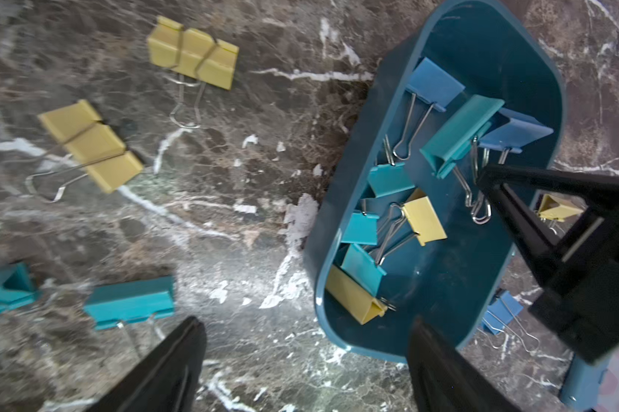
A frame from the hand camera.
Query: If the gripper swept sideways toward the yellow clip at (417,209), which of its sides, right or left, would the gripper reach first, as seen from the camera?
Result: Left.
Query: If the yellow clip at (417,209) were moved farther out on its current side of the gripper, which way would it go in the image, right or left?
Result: Right.
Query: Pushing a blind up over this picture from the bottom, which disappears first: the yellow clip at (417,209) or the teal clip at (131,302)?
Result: The teal clip.
